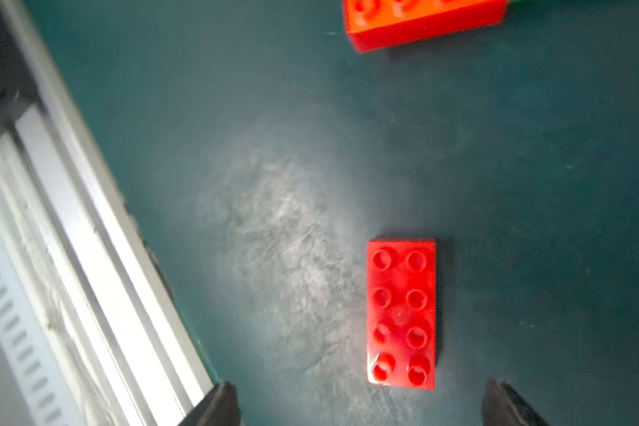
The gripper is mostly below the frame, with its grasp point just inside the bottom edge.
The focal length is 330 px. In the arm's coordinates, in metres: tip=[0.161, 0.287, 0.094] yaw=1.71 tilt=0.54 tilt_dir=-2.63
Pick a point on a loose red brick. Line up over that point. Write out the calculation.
Loose red brick: pixel (402, 314)
Spot straight below the gripper: (386, 335)
Gap right in the image ≈ 0.007 m
Gap up in the image ≈ 0.010 m
Image right, in the arm's axes = (cos(yaw), sin(yaw)) = (cos(1.71), sin(1.71)) = (-0.139, 0.990)
Image up, in the arm's axes = (-sin(yaw), cos(yaw)) = (-0.990, -0.139)
Move = gap right × image right + gap up × image up = 0.007 × (-0.139, 0.990) + 0.010 × (-0.990, -0.139) = (-0.011, 0.006) m
Target = tip + move = (0.161, 0.287) + (-0.011, 0.006) = (0.150, 0.293) m
Length of the move = √((-0.011)² + 0.006²) = 0.013 m
Lined up before the move (within 0.02 m)? 0.013 < 0.02, so yes
